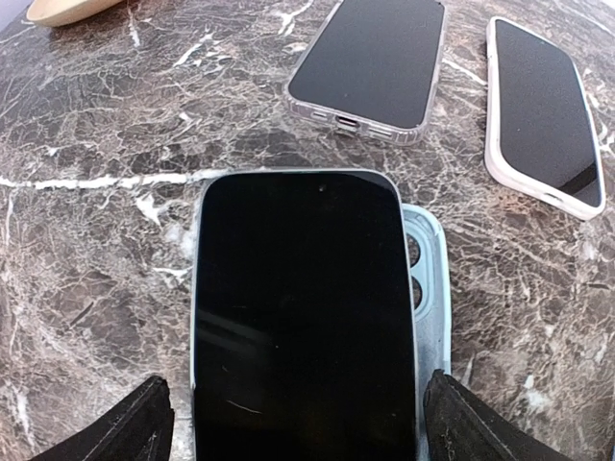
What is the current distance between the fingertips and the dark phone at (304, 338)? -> about 0.020 meters
